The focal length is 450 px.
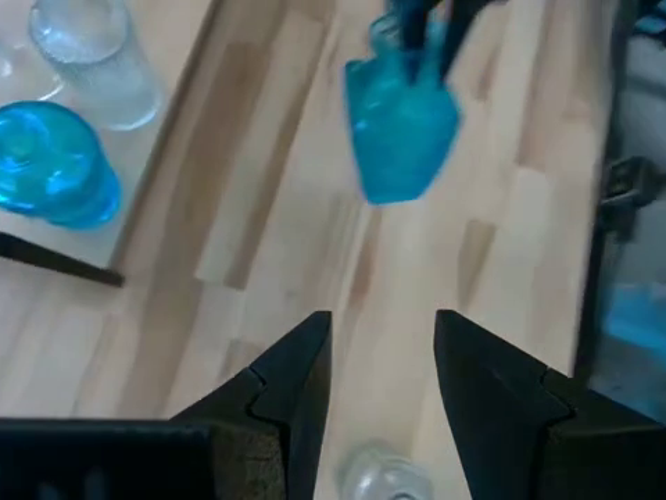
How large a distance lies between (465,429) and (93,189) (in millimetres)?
271

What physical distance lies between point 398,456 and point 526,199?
0.278 meters

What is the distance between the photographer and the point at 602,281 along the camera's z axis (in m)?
0.445

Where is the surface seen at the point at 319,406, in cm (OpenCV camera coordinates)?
(-0.2, 3.0, 8.5)

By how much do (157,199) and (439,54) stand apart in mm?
263

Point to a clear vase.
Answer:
(379, 479)

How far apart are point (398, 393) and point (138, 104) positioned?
1.031 ft

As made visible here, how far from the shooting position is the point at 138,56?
303 mm

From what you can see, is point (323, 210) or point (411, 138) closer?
point (411, 138)

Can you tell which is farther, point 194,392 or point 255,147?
point 255,147

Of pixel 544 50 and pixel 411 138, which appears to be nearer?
pixel 411 138

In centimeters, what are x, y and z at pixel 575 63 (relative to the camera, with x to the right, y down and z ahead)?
(27.3, -21.1, 49.5)

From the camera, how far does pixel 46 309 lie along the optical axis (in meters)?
0.362

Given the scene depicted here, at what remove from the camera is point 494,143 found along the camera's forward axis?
1.503ft

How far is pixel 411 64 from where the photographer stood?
254mm

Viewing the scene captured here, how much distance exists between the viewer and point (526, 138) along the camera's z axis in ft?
1.529

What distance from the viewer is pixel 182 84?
379mm

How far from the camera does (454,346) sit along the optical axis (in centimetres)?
8.9
